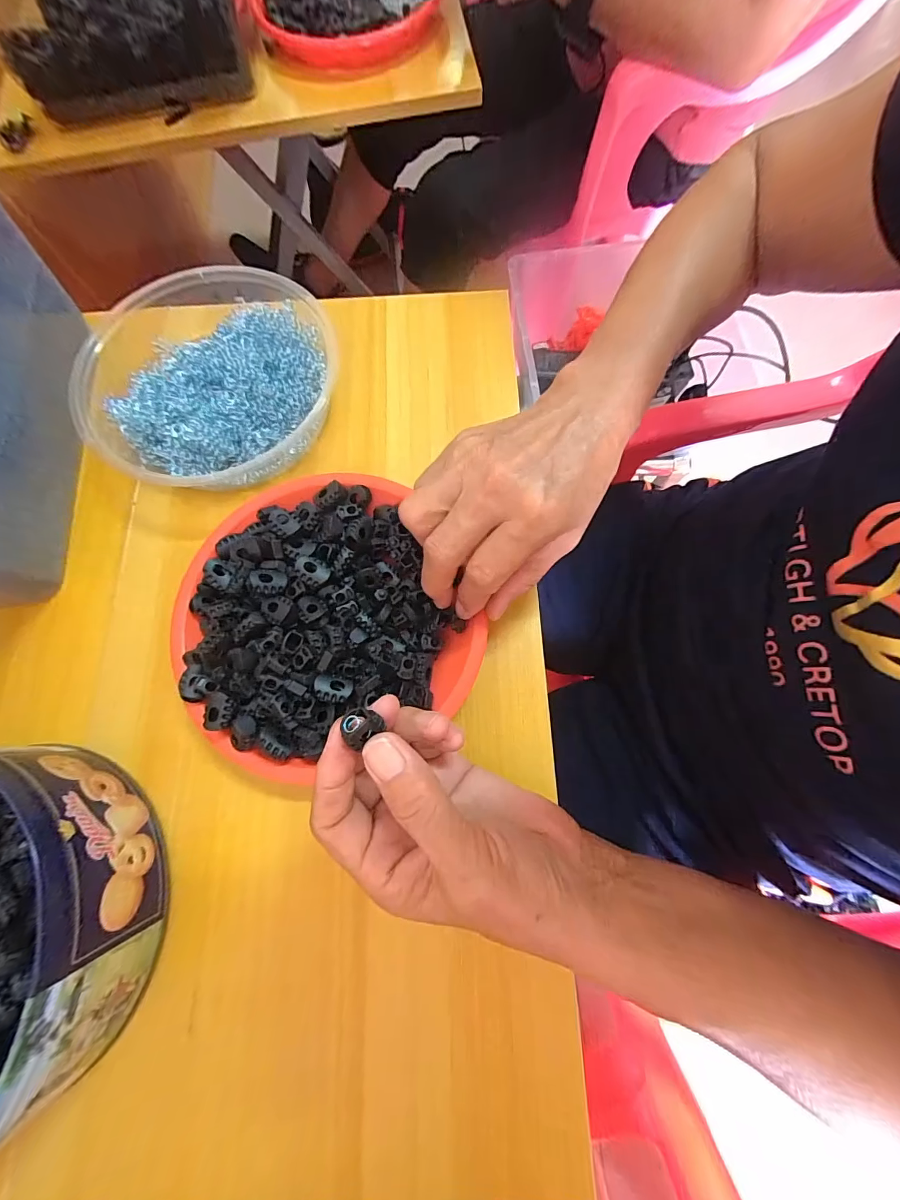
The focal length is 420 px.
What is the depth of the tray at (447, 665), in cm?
26.5
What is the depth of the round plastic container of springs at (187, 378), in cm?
31.2
